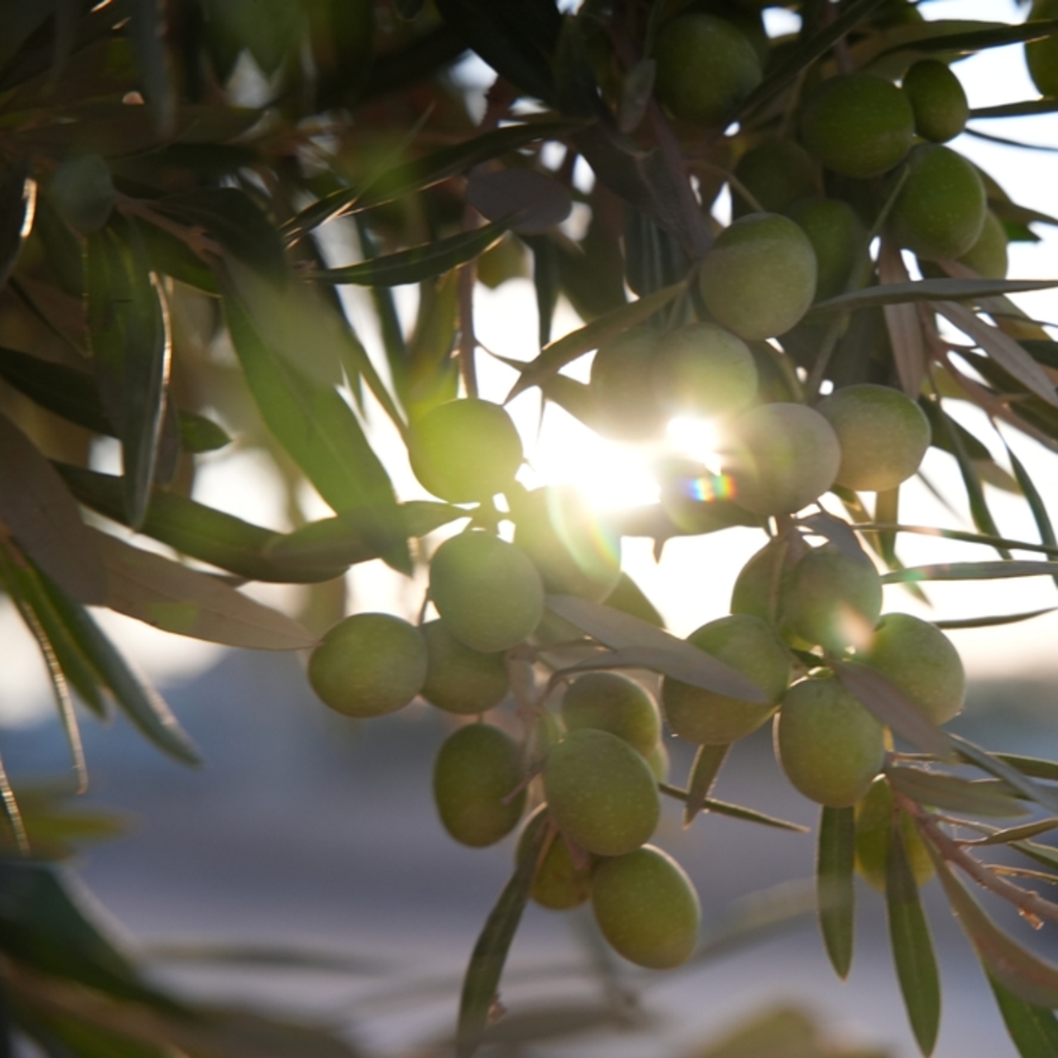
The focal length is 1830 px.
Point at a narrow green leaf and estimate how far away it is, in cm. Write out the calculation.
Pixel: (129, 350)
Opposite edges: (116, 215), (142, 521)
Apparent span = √((142 - 116)² + (521 - 215)²) = 307 px
Actual span ≈ 5.2 cm
Depth = focal length · actual span / apparent span = 1830 · 5.2 / 307 = 31.0 cm
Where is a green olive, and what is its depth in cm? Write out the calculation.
Pixel: (746, 660)
Opposite edges: (687, 740), (769, 626)
Apparent span = √((769 - 687)² + (740 - 626)²) = 140 px
Actual span ≈ 2.3 cm
Depth = focal length · actual span / apparent span = 1830 · 2.3 / 140 = 30.1 cm
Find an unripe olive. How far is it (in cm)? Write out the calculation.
Pixel: (601, 793)
Opposite edges: (566, 736), (636, 847)
Apparent span = √((636 - 566)² + (847 - 736)²) = 131 px
Actual span ≈ 2.3 cm
Depth = focal length · actual span / apparent span = 1830 · 2.3 / 131 = 32.1 cm
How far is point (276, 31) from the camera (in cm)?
32.6
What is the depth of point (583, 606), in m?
0.312
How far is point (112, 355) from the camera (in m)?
0.315
